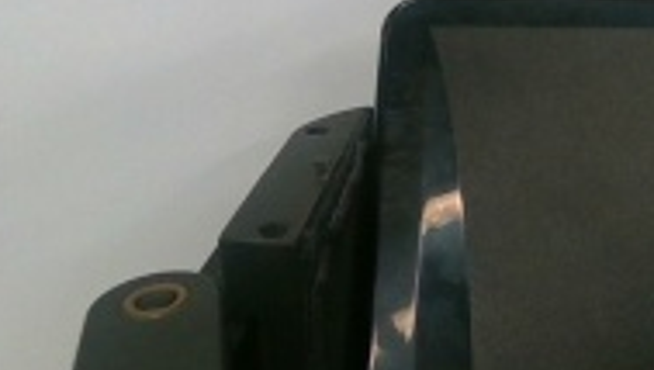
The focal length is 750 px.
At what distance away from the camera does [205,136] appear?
135 mm

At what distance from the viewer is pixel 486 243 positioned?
82 millimetres

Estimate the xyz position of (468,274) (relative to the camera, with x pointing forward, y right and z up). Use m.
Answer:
(0.081, 0.015, -0.010)

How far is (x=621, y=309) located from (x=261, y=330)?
0.121 feet

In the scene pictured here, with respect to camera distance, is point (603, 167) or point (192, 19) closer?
point (603, 167)

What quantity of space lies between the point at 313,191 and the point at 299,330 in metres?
0.015

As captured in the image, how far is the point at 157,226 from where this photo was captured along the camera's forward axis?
130mm

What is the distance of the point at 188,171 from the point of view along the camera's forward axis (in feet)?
0.437

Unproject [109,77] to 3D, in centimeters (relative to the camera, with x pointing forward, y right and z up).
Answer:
(14.3, -3.7, 1.9)

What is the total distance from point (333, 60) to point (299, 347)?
7.4 centimetres

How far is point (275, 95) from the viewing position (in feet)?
0.449

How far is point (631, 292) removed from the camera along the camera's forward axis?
77 millimetres

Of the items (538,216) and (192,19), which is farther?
(192,19)

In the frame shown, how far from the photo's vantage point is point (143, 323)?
70 millimetres

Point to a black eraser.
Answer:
(569, 140)

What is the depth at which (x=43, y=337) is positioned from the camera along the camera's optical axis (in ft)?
0.413
